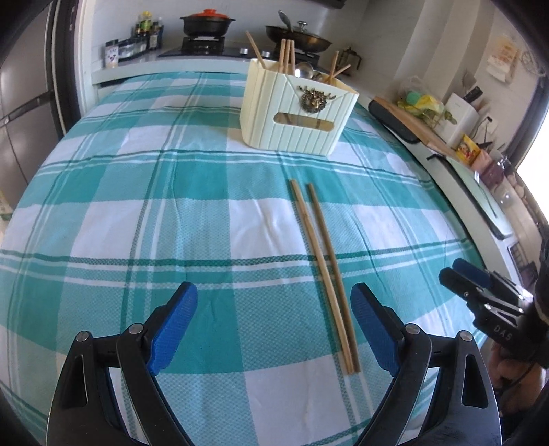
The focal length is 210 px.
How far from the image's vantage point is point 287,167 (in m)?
0.297

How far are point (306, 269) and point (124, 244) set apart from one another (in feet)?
0.595

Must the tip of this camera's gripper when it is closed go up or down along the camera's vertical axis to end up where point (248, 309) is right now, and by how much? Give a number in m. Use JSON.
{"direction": "down", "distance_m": 0.034}

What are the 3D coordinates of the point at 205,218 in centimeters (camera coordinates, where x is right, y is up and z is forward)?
(-7.0, 1.0, 21.3)

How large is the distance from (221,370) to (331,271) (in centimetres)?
14.1

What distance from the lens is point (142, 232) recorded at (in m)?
0.183

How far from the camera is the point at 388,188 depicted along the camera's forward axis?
342 millimetres

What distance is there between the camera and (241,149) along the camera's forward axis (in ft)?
0.991

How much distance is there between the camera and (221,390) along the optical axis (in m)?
0.118

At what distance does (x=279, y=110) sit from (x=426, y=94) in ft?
2.735

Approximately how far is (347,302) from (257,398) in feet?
0.401

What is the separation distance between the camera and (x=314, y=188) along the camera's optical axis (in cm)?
28.0

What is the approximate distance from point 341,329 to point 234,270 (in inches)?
4.37

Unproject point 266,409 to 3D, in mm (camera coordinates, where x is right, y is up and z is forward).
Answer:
(-5, -136, 115)

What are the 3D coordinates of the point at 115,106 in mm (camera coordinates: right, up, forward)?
(-371, 285, 336)

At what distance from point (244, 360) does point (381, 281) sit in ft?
0.555

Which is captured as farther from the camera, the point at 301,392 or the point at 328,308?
the point at 328,308

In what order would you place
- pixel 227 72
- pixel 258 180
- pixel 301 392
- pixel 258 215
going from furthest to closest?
pixel 227 72 → pixel 258 180 → pixel 258 215 → pixel 301 392

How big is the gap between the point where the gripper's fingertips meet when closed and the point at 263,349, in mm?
63

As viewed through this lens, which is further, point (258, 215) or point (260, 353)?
point (258, 215)

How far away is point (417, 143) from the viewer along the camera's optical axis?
457 mm

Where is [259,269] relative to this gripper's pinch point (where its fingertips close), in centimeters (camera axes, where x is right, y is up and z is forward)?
(-1.2, -0.4, 6.1)

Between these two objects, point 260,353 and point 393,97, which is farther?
point 393,97

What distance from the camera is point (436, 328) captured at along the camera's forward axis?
185 mm

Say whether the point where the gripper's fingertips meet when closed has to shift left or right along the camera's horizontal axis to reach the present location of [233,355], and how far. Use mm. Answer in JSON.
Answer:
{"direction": "left", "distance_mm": 30}

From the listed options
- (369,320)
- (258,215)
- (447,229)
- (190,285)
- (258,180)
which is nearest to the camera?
(369,320)

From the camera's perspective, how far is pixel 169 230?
193mm
